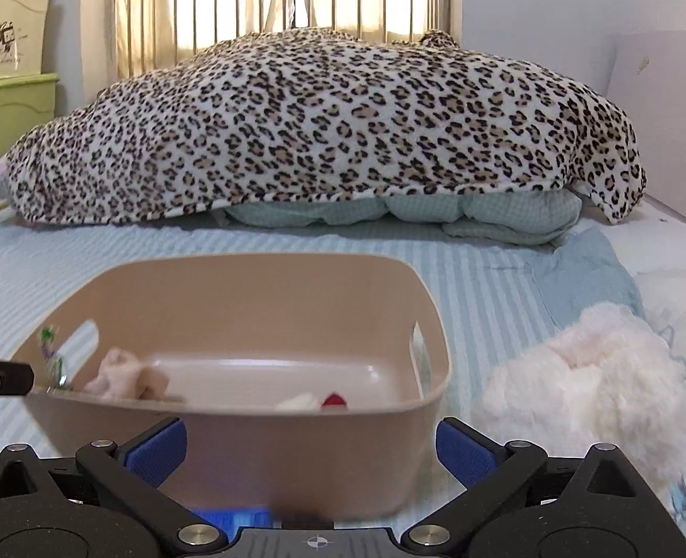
Q: Next: depth of the surface at (479, 38) minus depth of the surface at (103, 298). Give it in cm. Leave out the unit.
A: 75.0
Q: Pick the nearer of the fluffy cream plush at (596, 376) and the surface at (476, 504).
A: surface at (476, 504)
Q: How far is it from the surface at (516, 478) over to the fluffy cream plush at (596, 376)? Give it in cm. Leave out the unit.
A: 20.2
